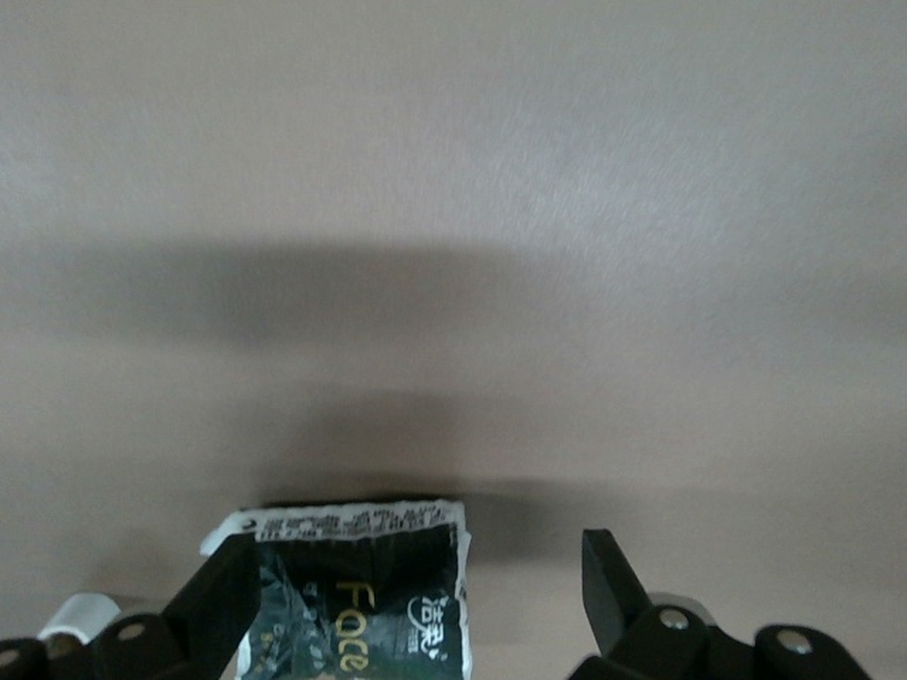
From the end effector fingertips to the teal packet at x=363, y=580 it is 2 centimeters.
